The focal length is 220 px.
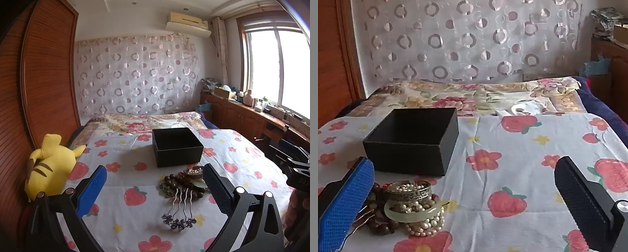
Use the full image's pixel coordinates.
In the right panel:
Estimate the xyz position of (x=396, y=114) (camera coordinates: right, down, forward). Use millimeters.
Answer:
(-151, -20, 419)

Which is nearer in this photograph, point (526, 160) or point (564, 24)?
point (526, 160)

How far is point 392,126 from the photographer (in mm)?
410

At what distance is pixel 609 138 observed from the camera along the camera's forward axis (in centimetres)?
36.4

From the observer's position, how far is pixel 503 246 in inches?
8.44

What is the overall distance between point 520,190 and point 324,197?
258 mm

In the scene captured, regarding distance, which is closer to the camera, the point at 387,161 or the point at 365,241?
the point at 365,241

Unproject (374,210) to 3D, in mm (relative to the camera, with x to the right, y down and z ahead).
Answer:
(-128, 116, 261)

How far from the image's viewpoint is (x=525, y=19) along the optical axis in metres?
1.91

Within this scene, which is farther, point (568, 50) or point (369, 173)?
point (568, 50)

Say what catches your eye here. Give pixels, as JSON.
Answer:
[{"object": "pale green bangle", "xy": [413, 215]}, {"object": "patterned metal bangle", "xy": [410, 189]}]

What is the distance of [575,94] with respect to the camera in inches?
46.44

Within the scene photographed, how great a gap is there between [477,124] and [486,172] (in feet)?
0.51

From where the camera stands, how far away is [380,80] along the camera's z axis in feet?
7.47

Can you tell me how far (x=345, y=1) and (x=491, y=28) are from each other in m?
1.35

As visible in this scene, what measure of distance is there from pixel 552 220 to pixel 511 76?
2073mm

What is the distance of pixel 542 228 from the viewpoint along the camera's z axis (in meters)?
0.23

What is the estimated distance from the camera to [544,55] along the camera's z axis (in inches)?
80.48
